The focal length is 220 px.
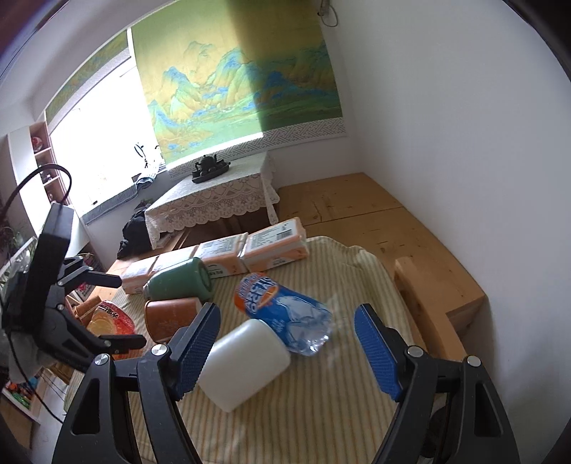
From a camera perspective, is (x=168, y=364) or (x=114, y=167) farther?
(x=114, y=167)

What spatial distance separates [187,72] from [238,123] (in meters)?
0.615

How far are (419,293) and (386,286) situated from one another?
60 millimetres

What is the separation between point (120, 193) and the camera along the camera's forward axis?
158.2 cm

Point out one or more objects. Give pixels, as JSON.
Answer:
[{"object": "wooden ledge", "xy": [435, 293]}]

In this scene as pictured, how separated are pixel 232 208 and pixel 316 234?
426 millimetres

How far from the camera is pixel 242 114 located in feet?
4.471

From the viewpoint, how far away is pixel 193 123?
1.367 meters

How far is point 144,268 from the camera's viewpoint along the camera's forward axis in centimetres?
42.3

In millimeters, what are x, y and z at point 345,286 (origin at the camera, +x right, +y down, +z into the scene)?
(91, 59, 326)

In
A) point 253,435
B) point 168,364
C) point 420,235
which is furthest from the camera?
point 420,235

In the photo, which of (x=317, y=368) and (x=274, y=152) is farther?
(x=274, y=152)

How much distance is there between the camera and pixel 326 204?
1258 millimetres

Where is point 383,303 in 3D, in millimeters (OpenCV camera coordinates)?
(138, 81, 286)

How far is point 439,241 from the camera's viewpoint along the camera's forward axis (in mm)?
765

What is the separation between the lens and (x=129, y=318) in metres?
0.302

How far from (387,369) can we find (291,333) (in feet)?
0.509

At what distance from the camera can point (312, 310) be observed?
0.220 meters
